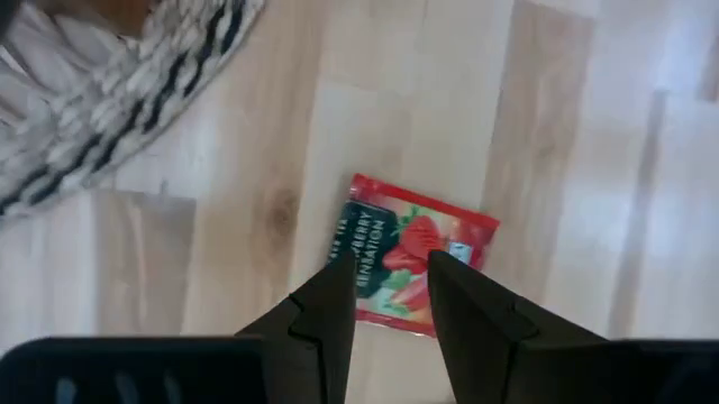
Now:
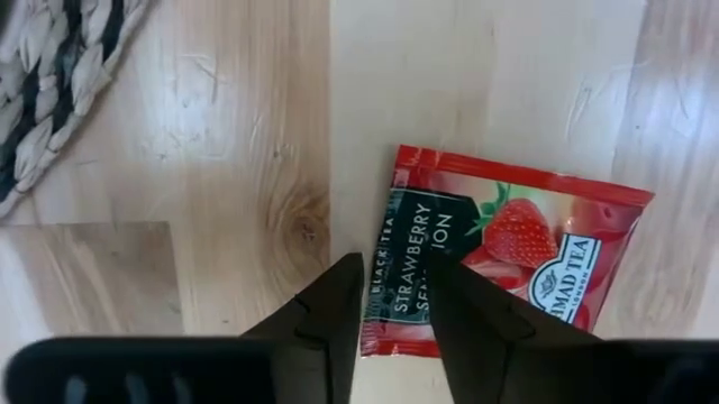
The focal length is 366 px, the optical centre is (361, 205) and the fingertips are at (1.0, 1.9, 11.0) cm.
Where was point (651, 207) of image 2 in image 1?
[501, 229]
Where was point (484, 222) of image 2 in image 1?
[402, 228]
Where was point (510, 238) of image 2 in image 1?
[417, 240]
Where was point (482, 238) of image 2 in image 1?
[399, 238]
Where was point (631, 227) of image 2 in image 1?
[488, 240]
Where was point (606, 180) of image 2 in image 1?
[474, 209]
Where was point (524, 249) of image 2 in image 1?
[425, 248]
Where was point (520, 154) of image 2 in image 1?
[424, 188]
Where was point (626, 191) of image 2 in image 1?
[485, 217]
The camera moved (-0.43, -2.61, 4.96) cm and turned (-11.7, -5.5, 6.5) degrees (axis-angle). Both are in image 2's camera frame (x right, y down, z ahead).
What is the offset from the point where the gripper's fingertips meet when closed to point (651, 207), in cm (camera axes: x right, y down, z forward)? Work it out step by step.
In image 1: (501, 229)
Lens distortion: small
With the camera's turn undone = (501, 229) rotated by (11.7, 5.5, -6.5) degrees = (543, 134)
Shift in x = 543 - 651 = -108 px
Pixels from centre = 543 - 361 = 182 px
Depth = (focal length * move right - pixels from centre * move ahead) / shift = (366 * (-0.43) - 182 * 4.96) / (-108) = (-157.38 - 902.72) / (-108) = -1060.1 / (-108) = 9.8 cm
Right of the camera = (x - centre x) * depth / focal length = (651 - 361) * 9.8 / 366 = 7.8 cm
Down from the camera = (y - centre y) * depth / focal length = (207 - 205) * 9.8 / 366 = 0.1 cm
From the fingertips = (right, down, depth) - fingertips = (7.8, 0.1, 9.8) - (1.0, 1.9, 11.0) = (6.8, -1.8, -1.2) cm
Between the fingers? no
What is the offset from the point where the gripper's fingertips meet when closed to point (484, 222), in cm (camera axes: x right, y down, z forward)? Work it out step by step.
In image 1: (402, 228)
Lens distortion: small
With the camera's turn undone = (402, 228) rotated by (11.7, 5.5, -6.5) degrees = (437, 146)
Shift in y = 146 - 222 = -76 px
Pixels from centre = 146 - 205 = -59 px
Depth = (focal length * move down - pixels from centre * move ahead) / shift = (366 * (-2.61) - (-59) * 4.96) / (-76) = (-955.26 - (-292.64)) / (-76) = -662.62 / (-76) = 8.7 cm
Right of the camera = (x - centre x) * depth / focal length = (484 - 361) * 8.7 / 366 = 2.9 cm
Down from the camera = (y - centre y) * depth / focal length = (222 - 205) * 8.7 / 366 = 0.4 cm
From the fingertips = (right, down, depth) - fingertips = (2.9, 0.4, 8.7) - (1.0, 1.9, 11.0) = (1.9, -1.5, -2.3) cm
Between the fingers? no
